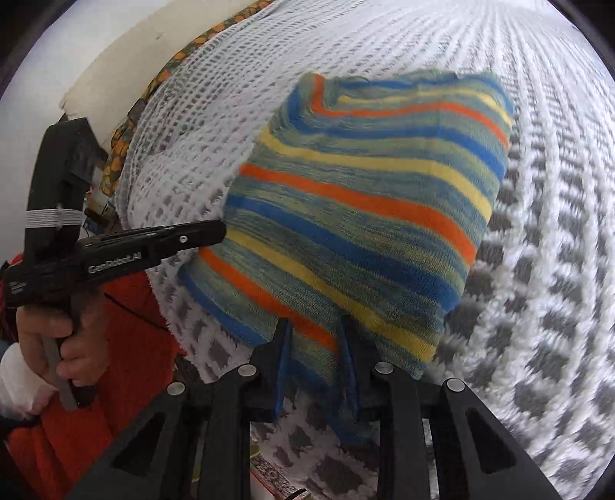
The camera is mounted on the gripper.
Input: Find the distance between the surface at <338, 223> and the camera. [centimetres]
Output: 14.7cm
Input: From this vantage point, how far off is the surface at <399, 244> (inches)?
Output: 4.7in
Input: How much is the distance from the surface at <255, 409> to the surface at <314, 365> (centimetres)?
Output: 6.5cm
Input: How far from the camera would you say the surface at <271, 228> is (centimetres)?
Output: 17.0cm
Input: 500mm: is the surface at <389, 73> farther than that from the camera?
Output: No
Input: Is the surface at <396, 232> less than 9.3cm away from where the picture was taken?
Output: No
